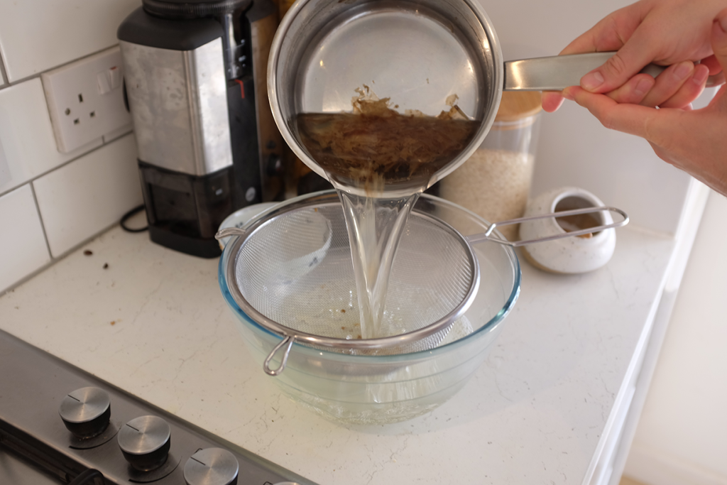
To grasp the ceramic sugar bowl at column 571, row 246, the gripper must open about 9 cm.
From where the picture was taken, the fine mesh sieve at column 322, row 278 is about 80 cm away.
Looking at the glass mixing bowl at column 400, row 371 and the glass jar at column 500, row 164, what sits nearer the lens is the glass mixing bowl.
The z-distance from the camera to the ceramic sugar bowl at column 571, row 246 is 82 cm.
